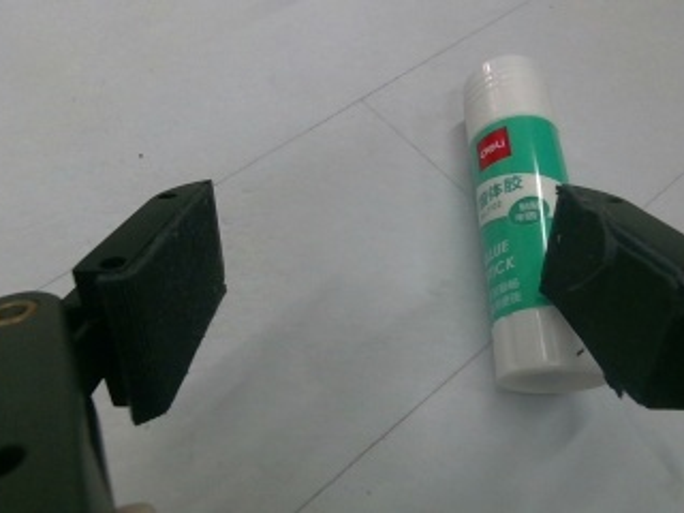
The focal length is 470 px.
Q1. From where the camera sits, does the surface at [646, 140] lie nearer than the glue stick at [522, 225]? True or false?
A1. False

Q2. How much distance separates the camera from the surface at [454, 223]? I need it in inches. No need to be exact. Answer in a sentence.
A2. The camera is separated from the surface at [454, 223] by 6 inches.

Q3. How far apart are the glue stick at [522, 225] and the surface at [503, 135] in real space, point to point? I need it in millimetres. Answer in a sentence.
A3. The real-world distance between the glue stick at [522, 225] and the surface at [503, 135] is approximately 30 millimetres.

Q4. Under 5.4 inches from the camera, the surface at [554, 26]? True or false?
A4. False

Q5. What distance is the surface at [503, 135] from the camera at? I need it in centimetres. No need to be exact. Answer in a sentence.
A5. Looking through the camera, the surface at [503, 135] is about 13 centimetres away.

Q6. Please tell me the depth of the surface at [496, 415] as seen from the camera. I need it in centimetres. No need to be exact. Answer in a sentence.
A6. In this image, the depth of the surface at [496, 415] is roughly 12 centimetres.

